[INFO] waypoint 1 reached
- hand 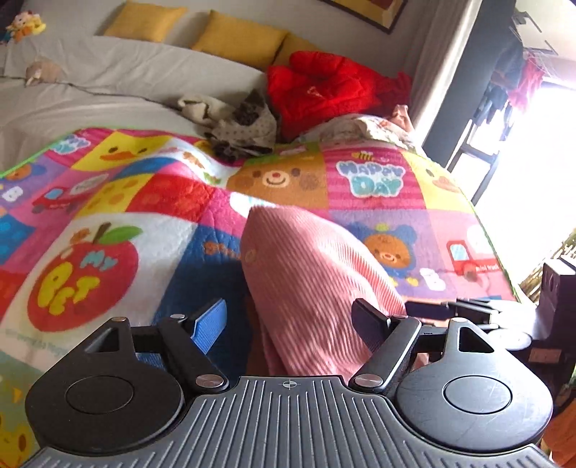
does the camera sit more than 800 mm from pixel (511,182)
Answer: Yes.
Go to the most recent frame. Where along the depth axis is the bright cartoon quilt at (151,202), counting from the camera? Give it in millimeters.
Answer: 282 mm.
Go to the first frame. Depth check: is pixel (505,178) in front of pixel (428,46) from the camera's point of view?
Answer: No.
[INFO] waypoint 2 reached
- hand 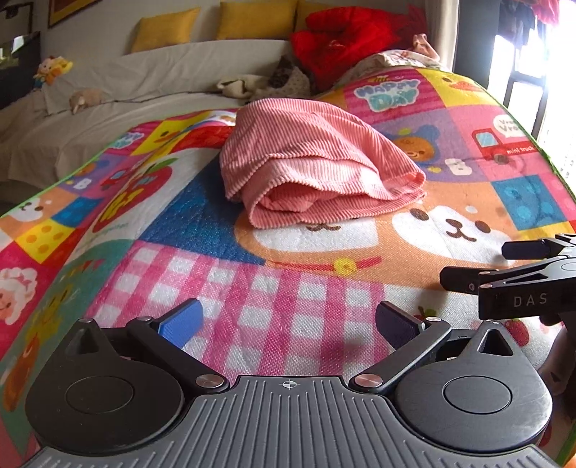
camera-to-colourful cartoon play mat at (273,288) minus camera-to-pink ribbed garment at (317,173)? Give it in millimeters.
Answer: -50 mm.
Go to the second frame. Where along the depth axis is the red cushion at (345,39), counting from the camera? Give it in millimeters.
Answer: 795 mm.
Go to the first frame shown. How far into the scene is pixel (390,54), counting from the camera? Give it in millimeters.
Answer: 1059 mm.
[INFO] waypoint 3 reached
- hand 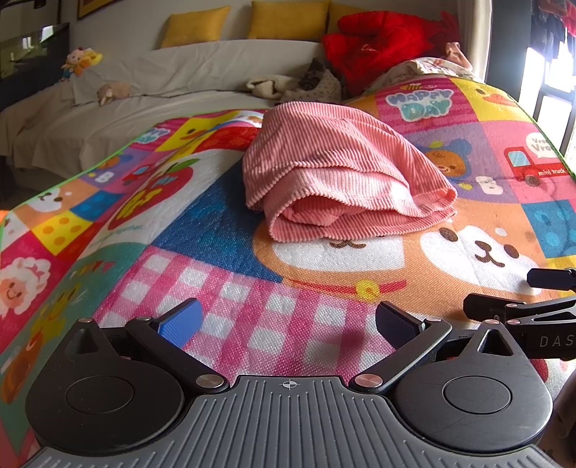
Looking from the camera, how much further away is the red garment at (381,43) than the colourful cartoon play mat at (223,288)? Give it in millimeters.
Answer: 584 mm.
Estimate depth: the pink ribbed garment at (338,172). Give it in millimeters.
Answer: 206 mm.
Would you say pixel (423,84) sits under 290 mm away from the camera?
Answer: No.
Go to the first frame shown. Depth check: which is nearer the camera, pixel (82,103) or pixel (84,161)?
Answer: Pixel (84,161).
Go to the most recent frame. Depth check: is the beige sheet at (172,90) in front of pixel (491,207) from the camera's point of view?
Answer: No.
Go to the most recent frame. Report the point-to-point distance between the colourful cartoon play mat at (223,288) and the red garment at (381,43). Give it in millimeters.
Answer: 1020 mm.
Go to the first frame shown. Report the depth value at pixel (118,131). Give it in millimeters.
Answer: 574 mm.
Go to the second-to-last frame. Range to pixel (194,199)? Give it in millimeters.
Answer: 245 mm.
